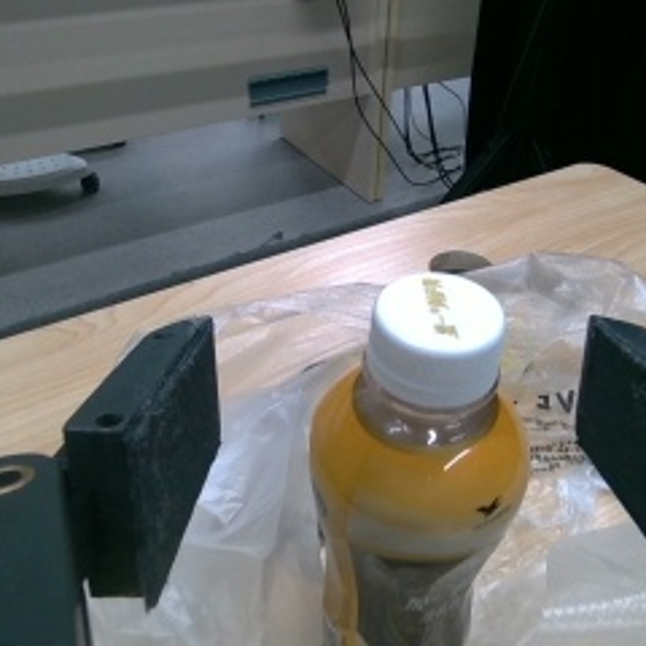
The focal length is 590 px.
How wide does the white cap at column 437, row 316 measure? Roughly is fine. Write numbers in words.
twenty-seven millimetres
How far is it from the bottle at column 418, row 437 over to the white cap at column 437, row 316? Roughly is fine. Write numbers in words.
twenty-nine millimetres
